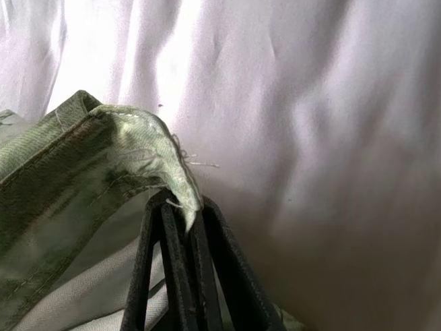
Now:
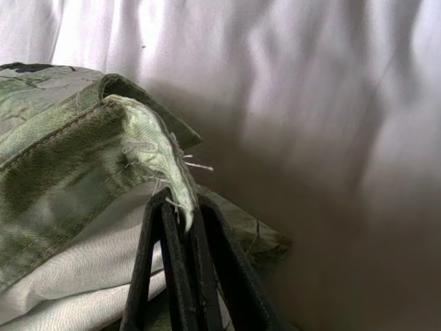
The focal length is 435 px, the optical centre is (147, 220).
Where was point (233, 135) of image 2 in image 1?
[265, 220]
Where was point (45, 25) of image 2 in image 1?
[41, 65]
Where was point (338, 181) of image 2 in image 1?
[391, 288]
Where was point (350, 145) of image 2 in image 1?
[410, 249]
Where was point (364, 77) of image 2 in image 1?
[435, 170]
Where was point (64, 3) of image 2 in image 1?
[64, 40]
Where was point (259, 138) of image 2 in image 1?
[297, 228]
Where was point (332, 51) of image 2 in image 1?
[397, 137]
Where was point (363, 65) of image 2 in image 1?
[435, 156]
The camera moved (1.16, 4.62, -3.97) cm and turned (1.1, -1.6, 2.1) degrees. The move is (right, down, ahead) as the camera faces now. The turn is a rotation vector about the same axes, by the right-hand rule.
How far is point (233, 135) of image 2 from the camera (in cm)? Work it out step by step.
In image 1: (265, 220)
Lens distortion: small
With the camera's turn undone = (265, 220) rotated by (-1.1, 1.6, -2.1) degrees = (278, 224)
Shift in y = 224 − 135 = 89 px
Pixels from centre = 224 − 220 = 4 px
Depth = (focal length × move down − pixels from centre × move ahead) / shift = (435 × 4.62 − 4 × (-3.97)) / 89 = (2009.7 − (-15.88)) / 89 = 2025.58 / 89 = 22.8 cm
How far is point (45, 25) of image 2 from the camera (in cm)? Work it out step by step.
In image 1: (41, 65)
Lens distortion: small
With the camera's turn undone = (41, 65) rotated by (-1.1, 1.6, -2.1) degrees = (49, 79)
Shift in y = 79 − 25 = 54 px
Pixels from centre = 79 − 220 = -141 px
Depth = (focal length × move down − pixels from centre × move ahead) / shift = (435 × 4.62 − (-141) × (-3.97)) / 54 = (2009.7 − 559.77) / 54 = 1449.93 / 54 = 26.9 cm
